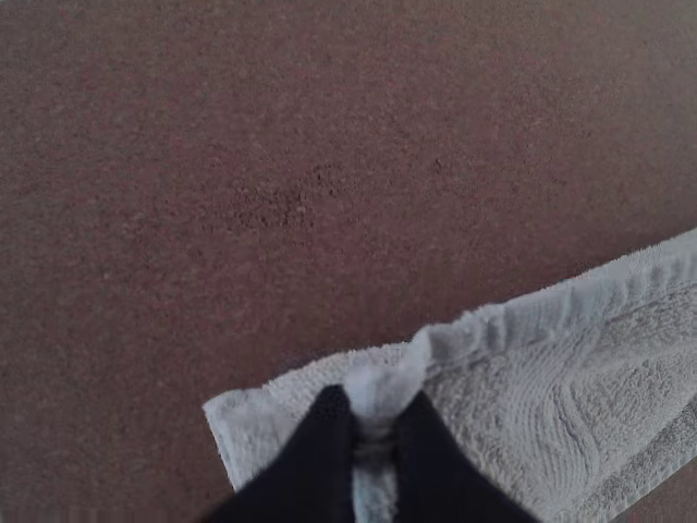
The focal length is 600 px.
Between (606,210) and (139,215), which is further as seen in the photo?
(606,210)

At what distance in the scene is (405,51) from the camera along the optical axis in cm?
23.2

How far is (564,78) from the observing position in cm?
26.1

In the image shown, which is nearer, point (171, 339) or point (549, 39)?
point (171, 339)

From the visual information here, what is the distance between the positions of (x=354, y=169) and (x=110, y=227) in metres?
0.09

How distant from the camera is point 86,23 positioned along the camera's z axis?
0.613ft

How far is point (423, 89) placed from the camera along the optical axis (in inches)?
9.09

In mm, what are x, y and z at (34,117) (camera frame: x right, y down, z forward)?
(-122, -55, 175)

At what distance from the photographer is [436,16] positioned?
242 mm

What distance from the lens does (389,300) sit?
209 millimetres

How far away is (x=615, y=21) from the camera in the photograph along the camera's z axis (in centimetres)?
29.0

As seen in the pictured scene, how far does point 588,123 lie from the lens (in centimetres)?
26.1

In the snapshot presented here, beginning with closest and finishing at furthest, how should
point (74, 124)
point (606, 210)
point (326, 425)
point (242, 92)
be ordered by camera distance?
point (326, 425) < point (74, 124) < point (242, 92) < point (606, 210)

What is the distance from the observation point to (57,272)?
170mm

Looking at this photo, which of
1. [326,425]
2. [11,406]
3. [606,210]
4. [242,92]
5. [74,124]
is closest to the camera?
[326,425]

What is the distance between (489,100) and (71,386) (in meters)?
0.20

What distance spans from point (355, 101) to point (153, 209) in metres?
0.09

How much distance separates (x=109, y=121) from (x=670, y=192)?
0.860ft

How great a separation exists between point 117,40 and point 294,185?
9.1 cm

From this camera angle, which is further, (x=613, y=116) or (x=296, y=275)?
(x=613, y=116)

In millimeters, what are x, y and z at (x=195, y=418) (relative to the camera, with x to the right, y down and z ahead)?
(-57, 46, 178)

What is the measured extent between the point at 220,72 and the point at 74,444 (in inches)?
5.50

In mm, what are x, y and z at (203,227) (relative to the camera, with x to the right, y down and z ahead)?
(-56, -15, 190)
